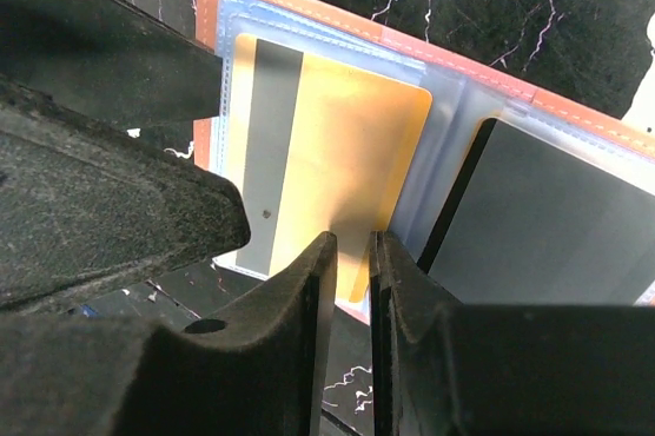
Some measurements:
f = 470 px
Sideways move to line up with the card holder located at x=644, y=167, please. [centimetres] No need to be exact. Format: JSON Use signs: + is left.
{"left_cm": -7}

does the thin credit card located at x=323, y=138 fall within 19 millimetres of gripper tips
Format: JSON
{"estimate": false}

